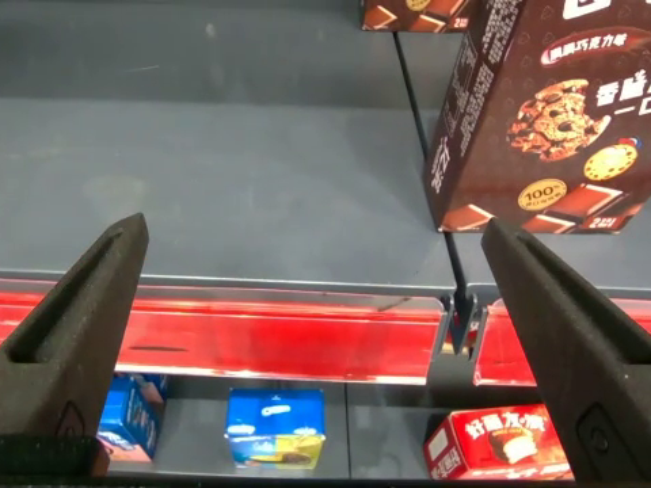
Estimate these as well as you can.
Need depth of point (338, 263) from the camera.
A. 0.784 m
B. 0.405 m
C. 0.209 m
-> C.
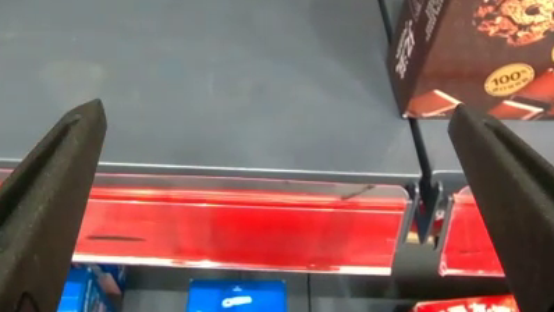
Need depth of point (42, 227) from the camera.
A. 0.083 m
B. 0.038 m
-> A.
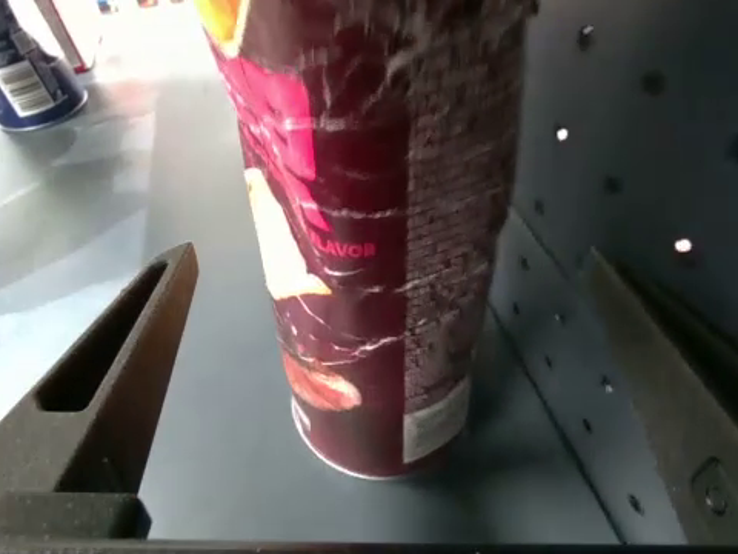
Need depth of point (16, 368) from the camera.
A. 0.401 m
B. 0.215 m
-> B.
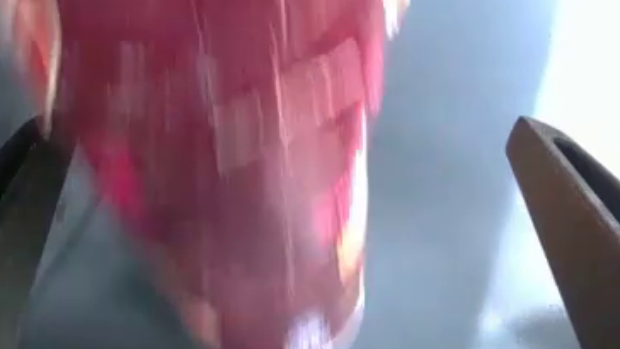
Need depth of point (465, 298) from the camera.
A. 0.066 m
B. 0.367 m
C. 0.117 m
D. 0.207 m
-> D.
